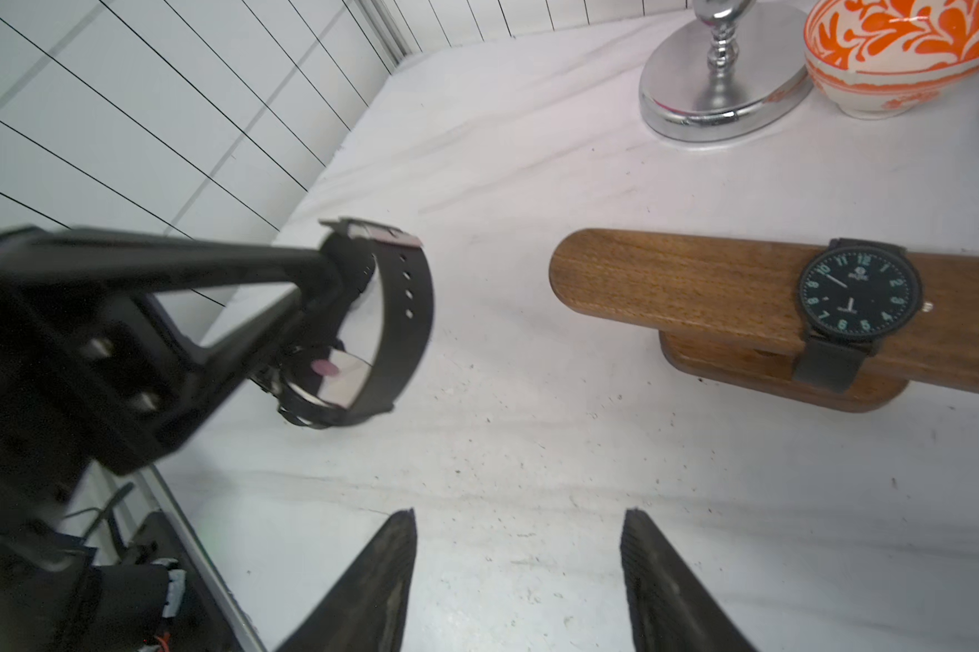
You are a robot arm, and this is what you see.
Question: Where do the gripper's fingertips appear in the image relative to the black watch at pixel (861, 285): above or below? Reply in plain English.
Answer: The gripper's fingertips appear below the black watch at pixel (861, 285) in the image.

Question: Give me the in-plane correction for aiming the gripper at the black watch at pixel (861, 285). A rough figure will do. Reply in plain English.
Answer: To face the black watch at pixel (861, 285) head-on, the hand should translate 144 millimetres right and 29 millimetres up.

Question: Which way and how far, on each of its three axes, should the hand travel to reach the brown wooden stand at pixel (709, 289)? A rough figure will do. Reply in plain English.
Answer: For the jaws to reach the brown wooden stand at pixel (709, 289), they need to travel 97 millimetres right, 14 millimetres up and 117 millimetres forward.

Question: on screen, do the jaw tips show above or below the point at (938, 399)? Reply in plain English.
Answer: In the camera image, the jaw tips are below the point at (938, 399).

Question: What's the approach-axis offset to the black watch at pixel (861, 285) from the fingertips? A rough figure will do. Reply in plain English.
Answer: Along where the gripper points, the separation between its tips and the black watch at pixel (861, 285) is 86 millimetres.

